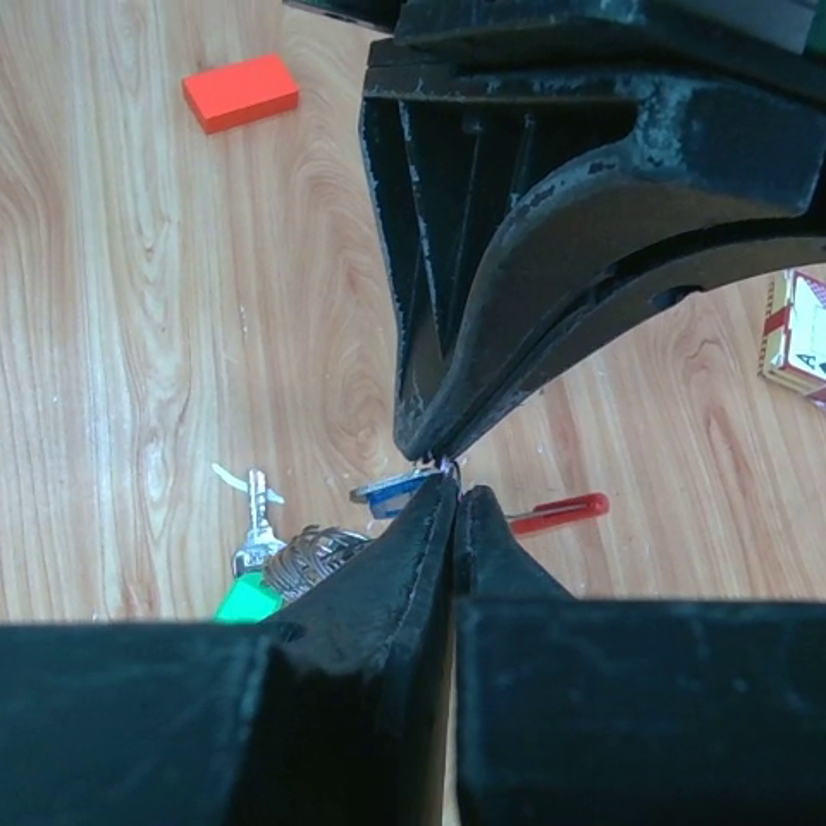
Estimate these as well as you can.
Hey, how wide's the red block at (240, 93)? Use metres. 0.028
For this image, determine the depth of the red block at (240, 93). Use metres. 0.359
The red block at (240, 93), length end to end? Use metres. 0.051
